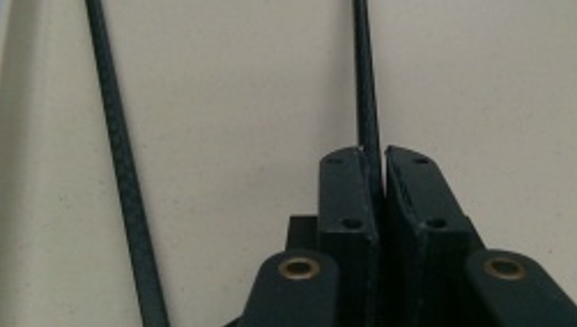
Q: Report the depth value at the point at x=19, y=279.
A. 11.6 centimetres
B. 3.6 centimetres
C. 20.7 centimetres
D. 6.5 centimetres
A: A
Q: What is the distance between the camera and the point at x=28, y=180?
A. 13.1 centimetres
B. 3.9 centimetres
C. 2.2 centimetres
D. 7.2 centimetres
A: A
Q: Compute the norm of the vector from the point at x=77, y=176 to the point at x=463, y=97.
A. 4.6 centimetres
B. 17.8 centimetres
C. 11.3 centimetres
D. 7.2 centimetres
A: C
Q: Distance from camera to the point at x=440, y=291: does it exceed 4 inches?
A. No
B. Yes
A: A
